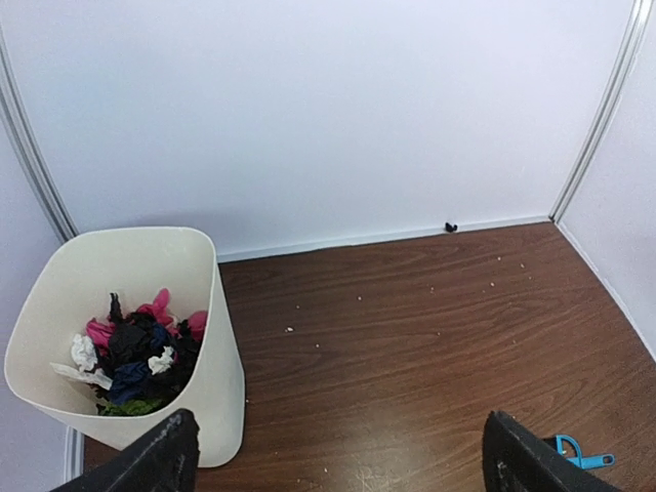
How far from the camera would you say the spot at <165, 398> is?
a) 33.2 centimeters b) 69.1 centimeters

a)

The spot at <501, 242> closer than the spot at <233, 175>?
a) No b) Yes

a)

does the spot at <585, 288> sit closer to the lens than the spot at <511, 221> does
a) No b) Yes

b)

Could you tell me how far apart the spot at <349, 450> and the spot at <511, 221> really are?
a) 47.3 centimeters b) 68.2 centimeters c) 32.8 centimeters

b)

